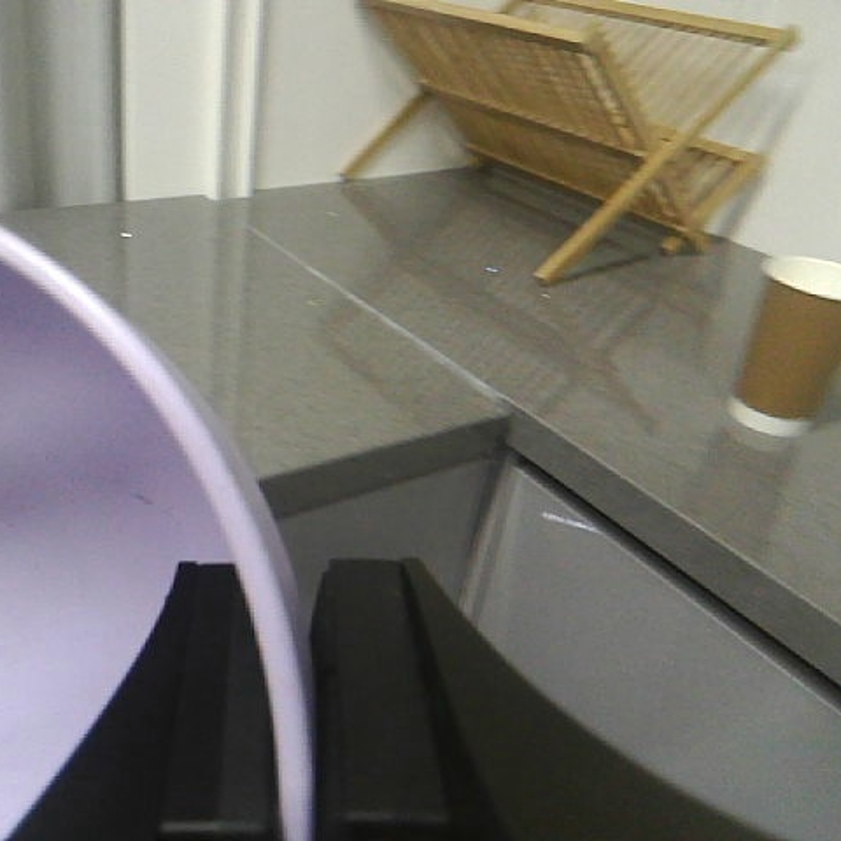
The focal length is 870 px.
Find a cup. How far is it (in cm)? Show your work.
Position in the image: (806, 328)
Opposite edges: (776, 436), (819, 260)
Span in pixels = √((819 - 776)² + (436 - 260)²) = 181 px
Physical span ≈ 15.0 cm
Depth = focal length × physical span / span in pixels = 870 × 15.0 / 181 = 72.1 cm
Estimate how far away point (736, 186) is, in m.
1.105
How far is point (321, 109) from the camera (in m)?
1.243
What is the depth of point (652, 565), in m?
0.679
